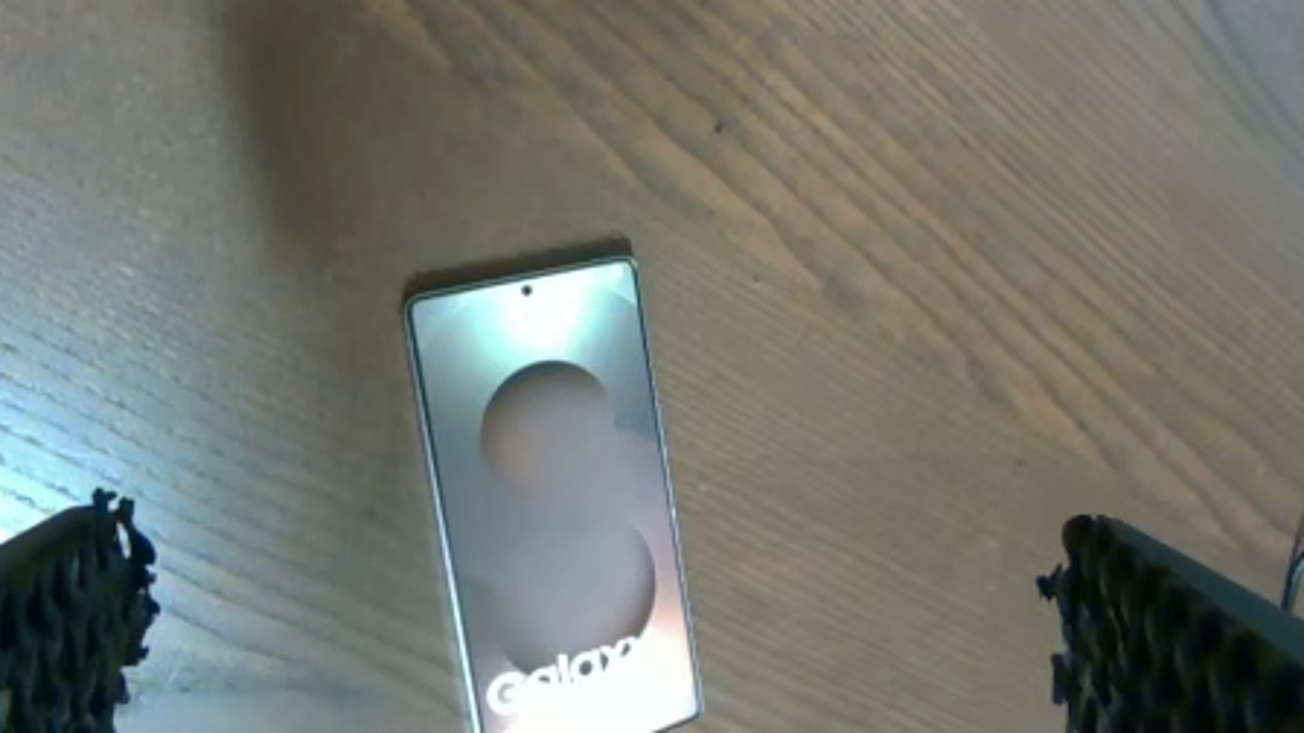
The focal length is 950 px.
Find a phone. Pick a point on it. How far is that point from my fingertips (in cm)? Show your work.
Where the fingertips would meet: at (609, 569), depth: about 9.5 cm
Phone: at (531, 350), depth: about 29.9 cm
Forward = object depth - fingertip depth = 29.9 - 9.5 = 20.4 cm
Right of the fingertips: about -2.7 cm
Down from the fingertips: about 0.3 cm
Total distance = sqrt(forward^2 + right^2 + down^2) = sqrt(20.4^2 + (-2.7)^2 + 0.3^2) = 20.6 cm
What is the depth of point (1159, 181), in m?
0.442
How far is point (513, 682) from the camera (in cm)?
29.9
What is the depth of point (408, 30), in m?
0.293
